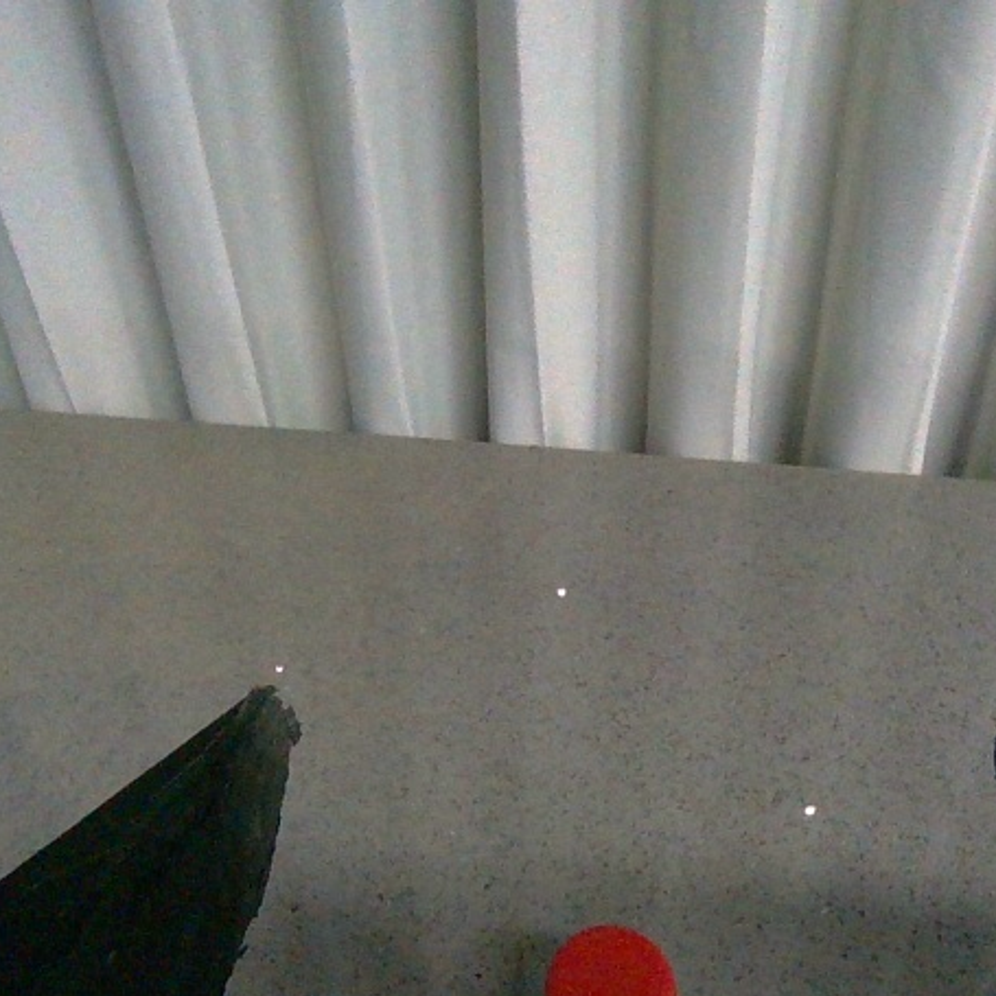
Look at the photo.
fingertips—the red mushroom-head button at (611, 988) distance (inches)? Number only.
7.0
